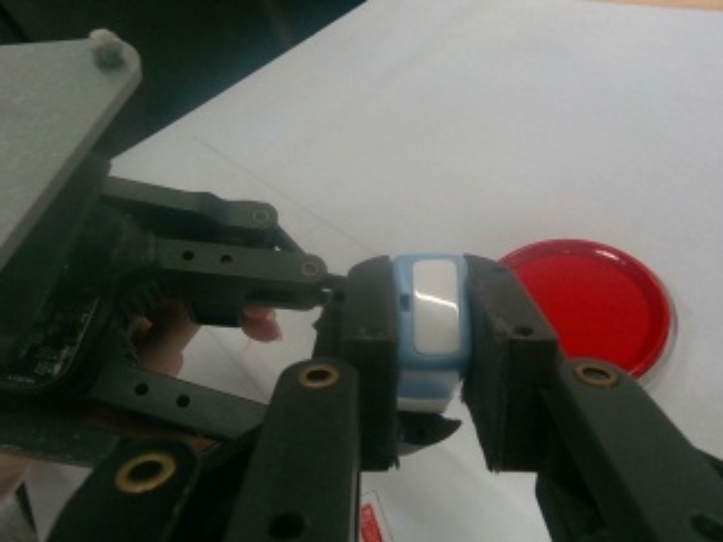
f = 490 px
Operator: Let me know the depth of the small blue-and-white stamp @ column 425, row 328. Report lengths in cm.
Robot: 8.9cm
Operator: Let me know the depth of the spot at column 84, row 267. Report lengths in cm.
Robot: 12.2cm
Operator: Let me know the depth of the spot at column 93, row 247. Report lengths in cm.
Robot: 12.4cm
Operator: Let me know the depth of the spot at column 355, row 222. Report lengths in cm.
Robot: 29.3cm
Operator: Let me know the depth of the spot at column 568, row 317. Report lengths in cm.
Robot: 19.4cm
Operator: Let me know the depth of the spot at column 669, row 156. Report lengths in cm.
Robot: 25.2cm
